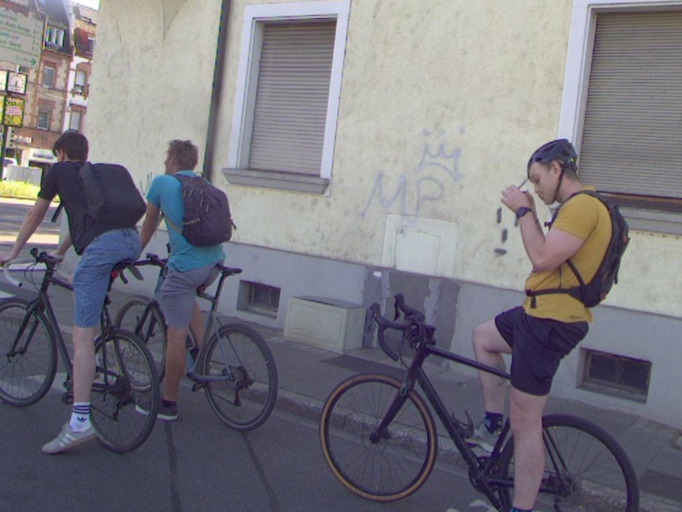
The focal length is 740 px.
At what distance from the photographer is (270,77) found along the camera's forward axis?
884cm

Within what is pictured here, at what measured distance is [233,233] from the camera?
512 cm

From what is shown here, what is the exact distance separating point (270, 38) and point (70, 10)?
6638 cm

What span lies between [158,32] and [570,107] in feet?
18.4

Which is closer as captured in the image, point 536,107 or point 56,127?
point 536,107

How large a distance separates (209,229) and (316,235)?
3274 mm

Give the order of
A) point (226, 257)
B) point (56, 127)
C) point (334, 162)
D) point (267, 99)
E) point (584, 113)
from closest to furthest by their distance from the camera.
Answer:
1. point (226, 257)
2. point (584, 113)
3. point (334, 162)
4. point (267, 99)
5. point (56, 127)

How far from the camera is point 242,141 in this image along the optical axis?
29.2ft

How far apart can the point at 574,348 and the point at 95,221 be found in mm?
2690

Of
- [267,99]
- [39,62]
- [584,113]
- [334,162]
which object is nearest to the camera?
[584,113]

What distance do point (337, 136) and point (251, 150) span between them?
1361 millimetres

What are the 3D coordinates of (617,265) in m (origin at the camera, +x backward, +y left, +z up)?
(-3.47, -1.31, -0.04)

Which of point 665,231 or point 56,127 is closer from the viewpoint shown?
point 665,231

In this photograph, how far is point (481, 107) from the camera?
7.13 meters

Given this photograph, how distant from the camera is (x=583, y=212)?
3.38 metres

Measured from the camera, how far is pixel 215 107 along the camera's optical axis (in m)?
8.93

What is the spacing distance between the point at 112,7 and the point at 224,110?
2.42m

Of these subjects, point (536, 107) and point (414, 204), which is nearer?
point (536, 107)

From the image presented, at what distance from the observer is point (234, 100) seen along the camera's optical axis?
29.2ft

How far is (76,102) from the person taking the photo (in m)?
67.8

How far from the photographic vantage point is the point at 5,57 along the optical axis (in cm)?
1083

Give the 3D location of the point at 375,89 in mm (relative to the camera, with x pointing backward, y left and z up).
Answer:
(-7812, -369, 1710)

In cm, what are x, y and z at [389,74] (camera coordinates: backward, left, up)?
(-771, -52, 184)
